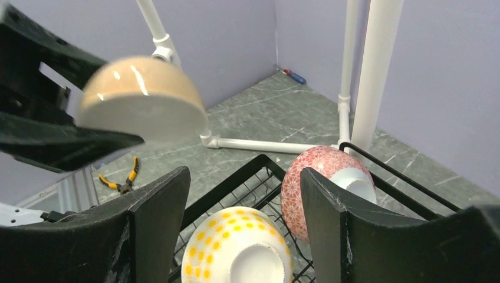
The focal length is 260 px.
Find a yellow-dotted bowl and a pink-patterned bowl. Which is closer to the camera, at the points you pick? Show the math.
Yellow-dotted bowl: pixel (236, 253), depth ≈ 22.3 cm
Pink-patterned bowl: pixel (327, 159), depth ≈ 26.9 cm
Depths: 22.3 < 26.9
Closer to the camera: yellow-dotted bowl
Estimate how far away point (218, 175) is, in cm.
65.9
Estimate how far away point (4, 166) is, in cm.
63.0
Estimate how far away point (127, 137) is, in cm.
23.3
